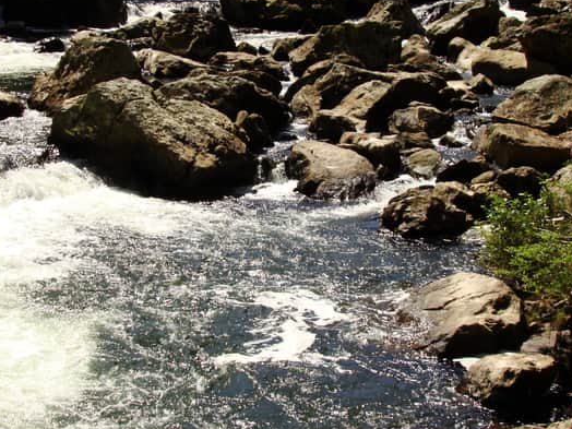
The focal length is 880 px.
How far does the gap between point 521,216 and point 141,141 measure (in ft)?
22.6

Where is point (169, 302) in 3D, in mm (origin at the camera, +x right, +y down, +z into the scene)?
(-1430, 1077, 10844)

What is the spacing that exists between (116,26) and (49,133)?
15629mm

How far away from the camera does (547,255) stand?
9.88 meters

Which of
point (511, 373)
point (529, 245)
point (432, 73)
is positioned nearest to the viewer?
point (511, 373)

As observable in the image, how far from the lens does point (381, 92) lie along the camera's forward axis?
61.9 feet

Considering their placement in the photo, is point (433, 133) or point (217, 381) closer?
point (217, 381)

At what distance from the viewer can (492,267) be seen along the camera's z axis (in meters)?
11.2

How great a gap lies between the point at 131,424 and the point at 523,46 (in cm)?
1724

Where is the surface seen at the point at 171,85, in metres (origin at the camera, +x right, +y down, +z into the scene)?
(-2.39, -2.70, 18.15)

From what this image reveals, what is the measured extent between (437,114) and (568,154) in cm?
390

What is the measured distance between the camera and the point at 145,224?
13.5m

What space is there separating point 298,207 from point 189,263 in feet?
9.88

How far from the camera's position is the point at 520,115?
1743 cm

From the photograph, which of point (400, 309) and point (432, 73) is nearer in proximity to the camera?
point (400, 309)

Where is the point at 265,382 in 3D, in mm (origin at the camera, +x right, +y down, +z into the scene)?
(-211, 1708, 9137)

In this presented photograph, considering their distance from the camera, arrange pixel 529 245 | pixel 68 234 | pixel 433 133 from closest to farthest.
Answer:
pixel 529 245
pixel 68 234
pixel 433 133

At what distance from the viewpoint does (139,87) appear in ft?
51.1

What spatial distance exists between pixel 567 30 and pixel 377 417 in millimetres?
15934

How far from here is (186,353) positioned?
9.65 metres

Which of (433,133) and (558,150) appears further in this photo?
(433,133)

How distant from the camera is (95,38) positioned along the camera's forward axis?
1849cm

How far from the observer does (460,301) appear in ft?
33.0
